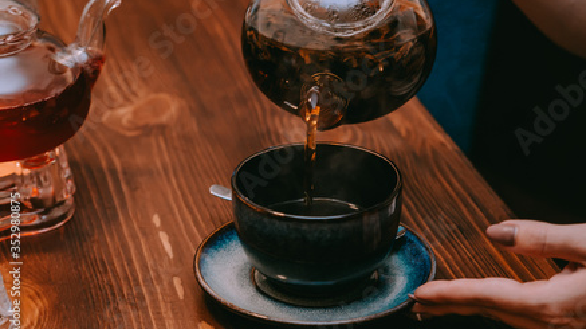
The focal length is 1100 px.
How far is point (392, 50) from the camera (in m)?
0.735
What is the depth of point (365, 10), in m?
0.721
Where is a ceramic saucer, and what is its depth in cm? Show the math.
Pixel: (251, 302)
Edges: (197, 278), (431, 278)
Size in the image = 431 - 197 = 234 px
Physical size ~ 15.5 cm
Distance from the camera = focal length * physical size / size in the image = 1100 * 15.5 / 234 = 72.9 cm
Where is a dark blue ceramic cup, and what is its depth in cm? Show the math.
Pixel: (318, 226)
Edges: (233, 216), (400, 212)
Size in the image = sqrt((400 - 233)**2 + (216 - 212)**2) = 167 px
Physical size ~ 10.4 cm
Distance from the camera = focal length * physical size / size in the image = 1100 * 10.4 / 167 = 68.5 cm
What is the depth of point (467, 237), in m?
0.812
